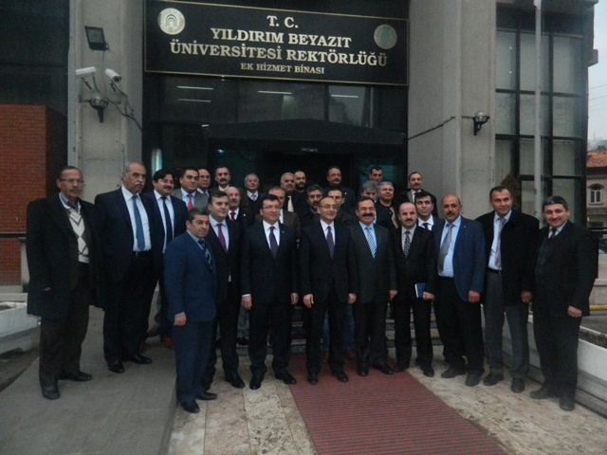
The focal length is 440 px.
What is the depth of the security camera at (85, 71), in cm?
590.0
